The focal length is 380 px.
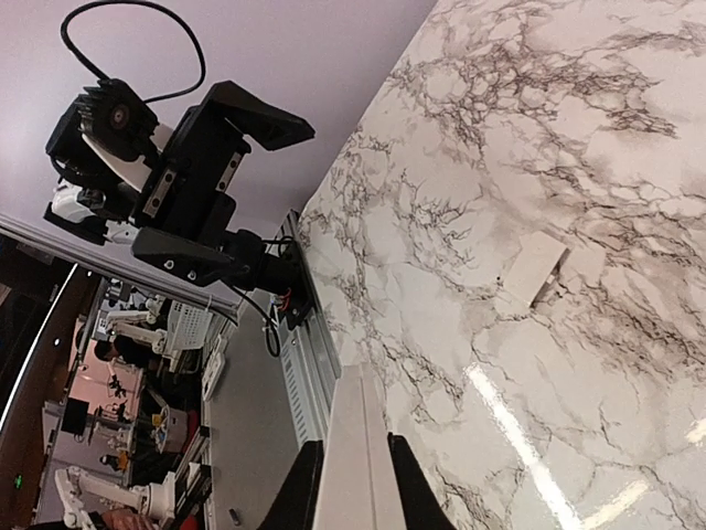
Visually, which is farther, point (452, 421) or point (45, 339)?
point (45, 339)

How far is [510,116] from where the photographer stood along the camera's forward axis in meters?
0.346

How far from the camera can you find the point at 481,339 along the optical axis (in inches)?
11.57

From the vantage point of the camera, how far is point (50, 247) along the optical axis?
2.272ft

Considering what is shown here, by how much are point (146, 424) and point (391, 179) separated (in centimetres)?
322.6

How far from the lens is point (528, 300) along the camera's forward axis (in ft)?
0.874

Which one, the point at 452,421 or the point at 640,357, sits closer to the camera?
the point at 640,357

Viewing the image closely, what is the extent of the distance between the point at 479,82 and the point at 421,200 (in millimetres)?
166

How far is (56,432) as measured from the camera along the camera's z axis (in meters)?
2.490

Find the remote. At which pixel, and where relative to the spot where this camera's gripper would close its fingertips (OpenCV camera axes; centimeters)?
(351, 469), offset (-0.1, -0.7, -2.0)

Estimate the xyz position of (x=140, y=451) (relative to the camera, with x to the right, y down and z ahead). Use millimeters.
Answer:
(-1675, 1548, 2558)

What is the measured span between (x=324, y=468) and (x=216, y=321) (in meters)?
1.053

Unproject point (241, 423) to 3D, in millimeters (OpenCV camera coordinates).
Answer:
(-194, 302, 656)

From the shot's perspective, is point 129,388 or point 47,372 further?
point 47,372

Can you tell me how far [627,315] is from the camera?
7.67 inches

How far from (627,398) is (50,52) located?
3.076ft

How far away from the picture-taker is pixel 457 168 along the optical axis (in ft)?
1.295

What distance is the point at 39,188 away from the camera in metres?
0.631

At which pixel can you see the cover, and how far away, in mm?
(532, 268), 273 mm
